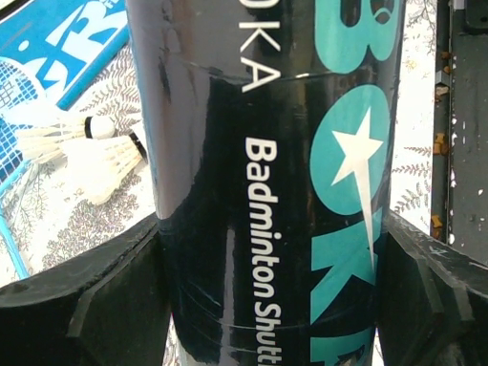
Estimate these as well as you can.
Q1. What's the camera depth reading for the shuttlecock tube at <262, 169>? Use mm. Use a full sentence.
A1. The shuttlecock tube at <262, 169> appears at a camera distance of 77 mm.

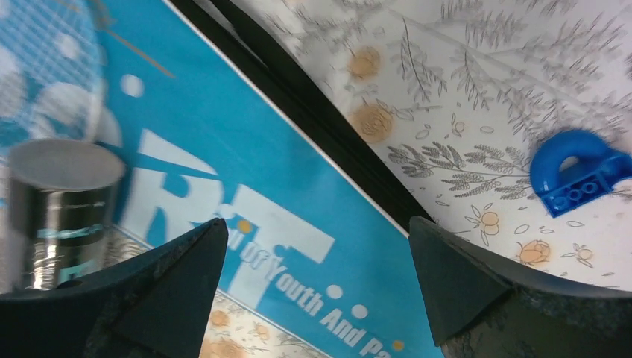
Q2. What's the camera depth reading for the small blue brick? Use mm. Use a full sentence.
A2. The small blue brick appears at a camera distance of 182 mm.

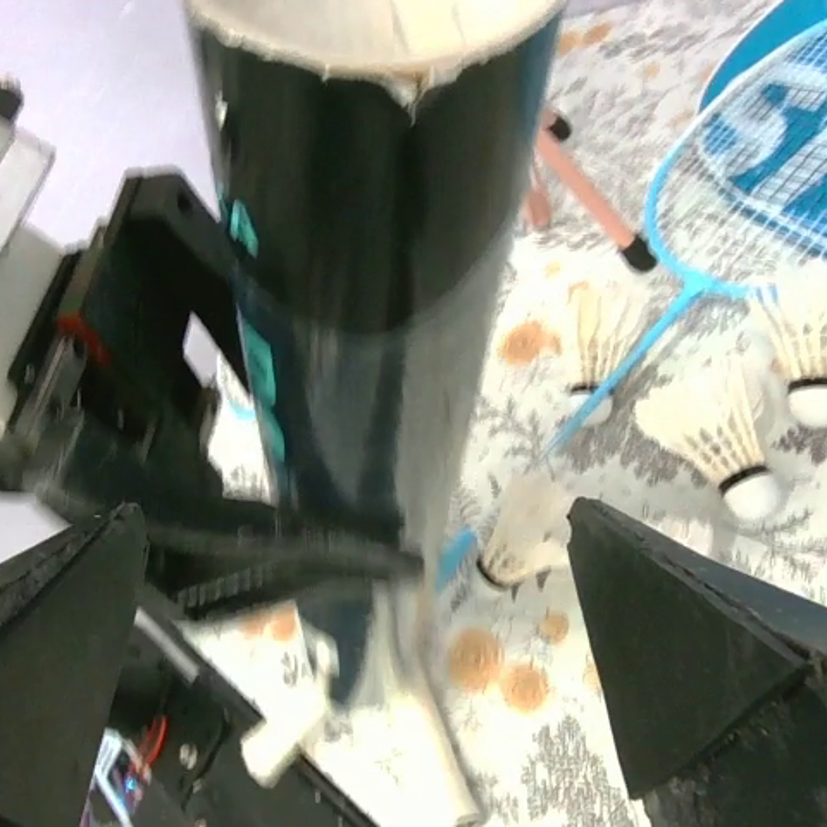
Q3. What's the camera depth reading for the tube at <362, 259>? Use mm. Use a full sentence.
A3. The tube at <362, 259> appears at a camera distance of 133 mm.

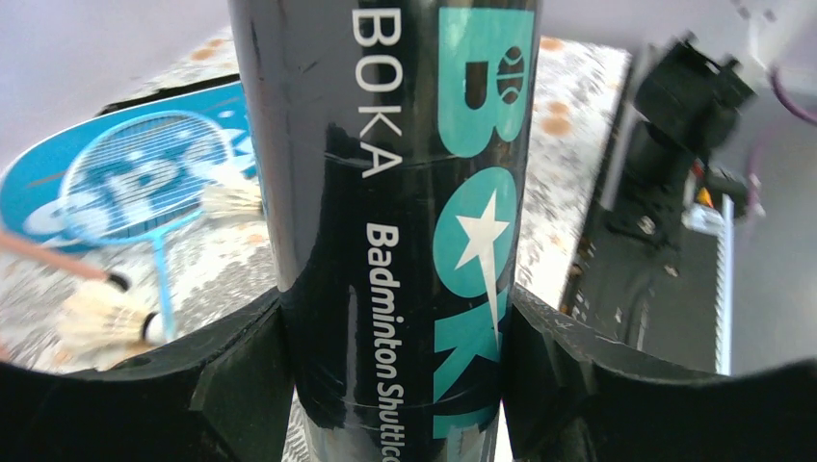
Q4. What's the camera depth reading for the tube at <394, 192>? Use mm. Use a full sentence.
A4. The tube at <394, 192> appears at a camera distance of 73 mm.

